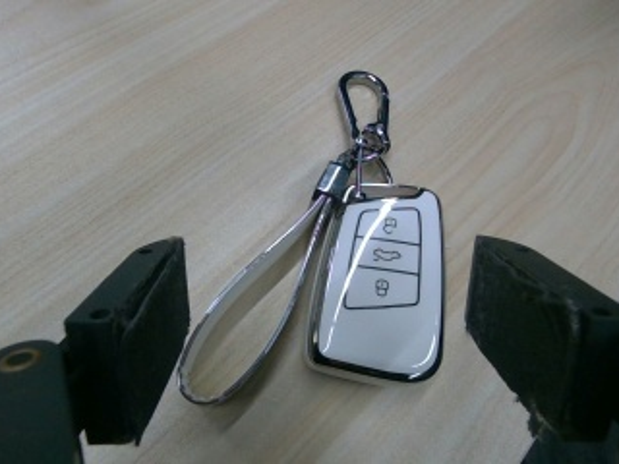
- What is the longest measurement of the key fob?
- It comes to about 6.5 cm.
- For a two-finger grasp, how wide is the key fob?
- Around 3.9 cm, I'd say.
